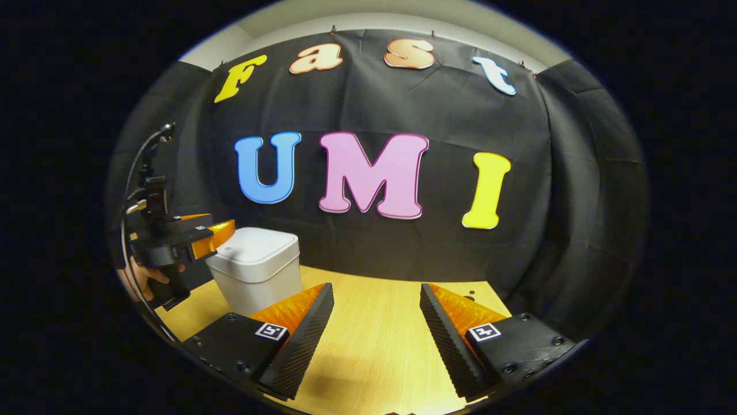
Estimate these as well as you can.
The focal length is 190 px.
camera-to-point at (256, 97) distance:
50.7 centimeters
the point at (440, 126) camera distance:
50.7 centimeters
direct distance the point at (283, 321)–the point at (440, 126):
64.1 centimeters
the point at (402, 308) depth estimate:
54.5 centimeters
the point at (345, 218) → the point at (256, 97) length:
71.0 centimeters
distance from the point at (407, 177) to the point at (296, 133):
42.5 centimeters
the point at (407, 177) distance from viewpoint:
55.8 centimeters
